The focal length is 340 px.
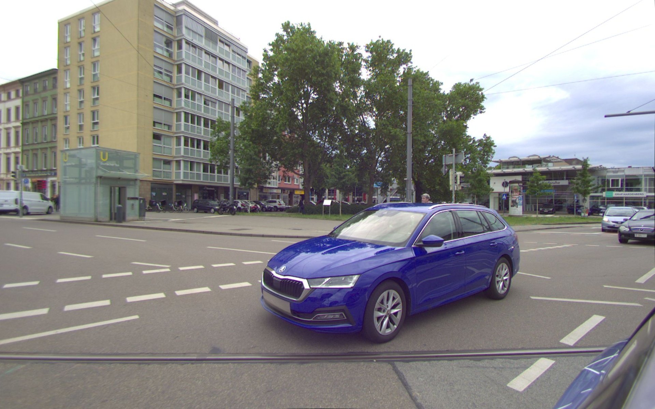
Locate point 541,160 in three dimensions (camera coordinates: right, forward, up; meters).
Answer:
(45.75, 71.03, 8.14)

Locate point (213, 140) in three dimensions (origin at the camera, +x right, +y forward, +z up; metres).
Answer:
(-11.66, 35.92, 6.10)

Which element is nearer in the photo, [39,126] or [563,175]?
[39,126]

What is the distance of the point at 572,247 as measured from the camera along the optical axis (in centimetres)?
1199

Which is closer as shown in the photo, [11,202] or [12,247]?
[12,247]

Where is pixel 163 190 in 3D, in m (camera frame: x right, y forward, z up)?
(-18.11, 38.45, 1.09)

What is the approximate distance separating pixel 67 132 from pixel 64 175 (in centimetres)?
2629

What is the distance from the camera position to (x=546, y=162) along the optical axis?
6431 cm

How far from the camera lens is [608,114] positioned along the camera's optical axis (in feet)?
59.2

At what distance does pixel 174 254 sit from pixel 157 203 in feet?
93.2

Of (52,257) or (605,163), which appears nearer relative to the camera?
(52,257)

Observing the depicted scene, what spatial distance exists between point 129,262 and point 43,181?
155ft

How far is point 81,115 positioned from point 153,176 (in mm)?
12550

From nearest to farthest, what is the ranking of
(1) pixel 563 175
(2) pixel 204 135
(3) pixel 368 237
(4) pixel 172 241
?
(3) pixel 368 237 → (4) pixel 172 241 → (2) pixel 204 135 → (1) pixel 563 175

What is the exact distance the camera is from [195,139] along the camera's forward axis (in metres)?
40.8

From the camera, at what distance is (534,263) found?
8.28 m

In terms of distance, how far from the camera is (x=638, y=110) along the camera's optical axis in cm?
1698

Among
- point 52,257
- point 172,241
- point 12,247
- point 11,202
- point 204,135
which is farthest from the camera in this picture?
point 204,135

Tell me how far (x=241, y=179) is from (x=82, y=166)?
1293 cm

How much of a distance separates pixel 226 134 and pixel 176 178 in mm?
8250

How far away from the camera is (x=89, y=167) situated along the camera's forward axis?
19596 mm

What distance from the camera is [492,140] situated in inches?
1679

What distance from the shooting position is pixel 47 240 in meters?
11.2
